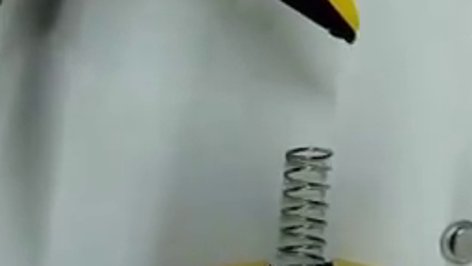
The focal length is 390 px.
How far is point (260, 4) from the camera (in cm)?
15.6
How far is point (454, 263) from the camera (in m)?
0.12
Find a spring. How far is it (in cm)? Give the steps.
Location: (306, 202)
Endpoints: (279, 224), (325, 227)
Size in pixels = √((325 - 279)² + (227 - 224)²) = 46 px
Physical size ≈ 1.5 cm
Distance from the camera = focal length · physical size / size in pixels = 390 · 1.5 / 46 = 12.7 cm
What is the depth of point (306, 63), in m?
0.15
